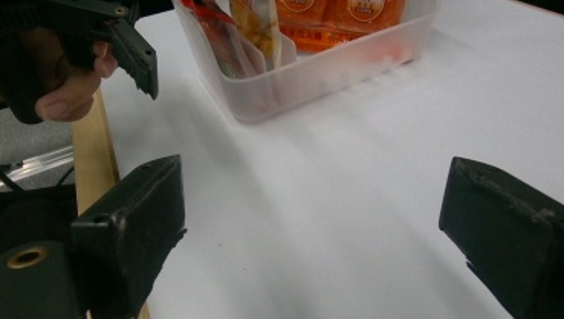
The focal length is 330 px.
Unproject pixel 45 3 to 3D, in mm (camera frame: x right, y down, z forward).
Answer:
(-119, -79, 165)

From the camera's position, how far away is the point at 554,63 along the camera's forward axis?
0.323 metres

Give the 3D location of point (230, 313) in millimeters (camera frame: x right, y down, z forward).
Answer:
(-29, 86, 184)

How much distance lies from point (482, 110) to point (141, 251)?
300 millimetres

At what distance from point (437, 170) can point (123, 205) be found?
22.9cm

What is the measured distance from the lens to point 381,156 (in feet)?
0.841

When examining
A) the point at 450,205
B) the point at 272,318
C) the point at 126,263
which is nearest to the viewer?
the point at 126,263

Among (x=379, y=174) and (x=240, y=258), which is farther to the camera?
(x=379, y=174)

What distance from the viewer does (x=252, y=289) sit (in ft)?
0.632

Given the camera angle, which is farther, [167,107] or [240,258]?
[167,107]

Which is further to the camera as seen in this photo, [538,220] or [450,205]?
[450,205]

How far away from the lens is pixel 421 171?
0.243 metres

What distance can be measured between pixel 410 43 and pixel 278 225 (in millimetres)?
222

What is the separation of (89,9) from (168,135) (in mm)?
140

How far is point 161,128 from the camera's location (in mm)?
304

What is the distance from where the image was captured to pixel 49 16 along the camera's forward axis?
0.555 ft

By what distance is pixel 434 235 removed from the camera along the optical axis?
20.6 centimetres

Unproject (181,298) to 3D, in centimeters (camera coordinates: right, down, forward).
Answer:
(-5.9, 8.1, 19.2)

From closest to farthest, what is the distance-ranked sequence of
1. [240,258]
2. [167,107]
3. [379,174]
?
[240,258]
[379,174]
[167,107]

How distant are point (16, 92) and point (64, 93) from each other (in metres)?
0.035

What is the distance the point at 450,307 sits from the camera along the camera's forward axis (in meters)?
0.176

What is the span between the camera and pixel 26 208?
30.1cm

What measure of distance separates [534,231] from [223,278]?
0.169 meters
